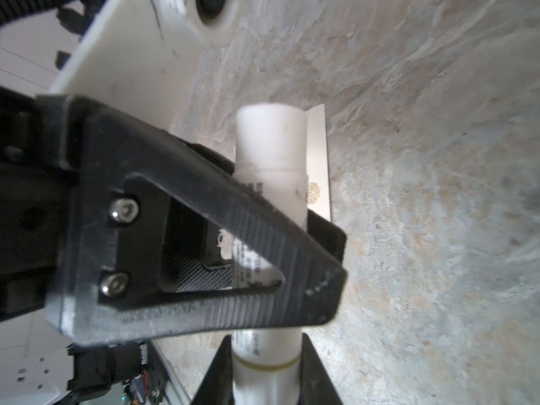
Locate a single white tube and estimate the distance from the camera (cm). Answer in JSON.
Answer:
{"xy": [270, 140], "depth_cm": 6.8}

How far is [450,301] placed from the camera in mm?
180

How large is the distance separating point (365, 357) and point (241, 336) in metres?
0.196

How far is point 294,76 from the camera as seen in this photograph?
0.329 meters

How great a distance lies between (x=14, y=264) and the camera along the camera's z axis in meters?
0.056

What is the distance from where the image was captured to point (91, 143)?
6.0 cm

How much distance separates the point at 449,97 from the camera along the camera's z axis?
0.209 meters

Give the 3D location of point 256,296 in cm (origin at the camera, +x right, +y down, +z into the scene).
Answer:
(-0.4, 2.4, 5.9)

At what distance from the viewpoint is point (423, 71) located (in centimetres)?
22.6

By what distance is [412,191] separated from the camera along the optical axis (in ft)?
0.693

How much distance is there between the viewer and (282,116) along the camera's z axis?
0.227 feet

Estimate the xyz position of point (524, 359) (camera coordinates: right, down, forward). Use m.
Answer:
(0.169, 0.097, 0.152)

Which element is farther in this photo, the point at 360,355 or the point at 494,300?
the point at 360,355

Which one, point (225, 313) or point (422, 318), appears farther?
point (422, 318)

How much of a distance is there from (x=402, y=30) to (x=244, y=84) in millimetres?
237

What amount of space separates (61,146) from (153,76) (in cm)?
5.3

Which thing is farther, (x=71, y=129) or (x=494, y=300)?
(x=494, y=300)

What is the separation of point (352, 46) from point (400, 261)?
230 millimetres
